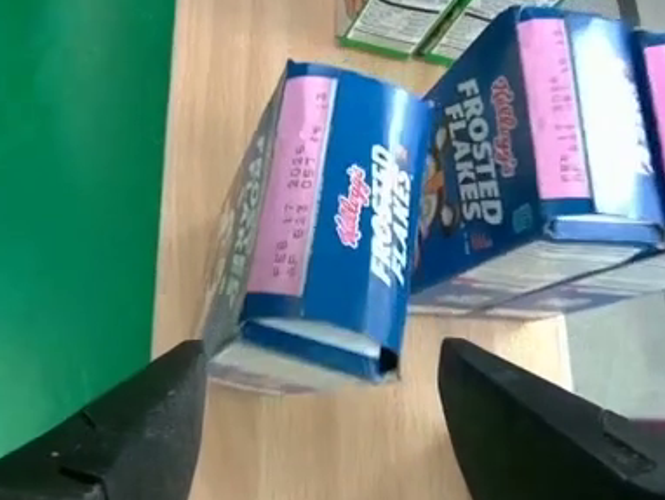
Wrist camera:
(1) How far left or right, up or down, and forward or back must the fingertips move to reach the light-wood shelf board at x=303, y=485? No need to be exact. Spell it out.
Solution: Left by one millimetre, down by one hundred six millimetres and forward by ninety-one millimetres
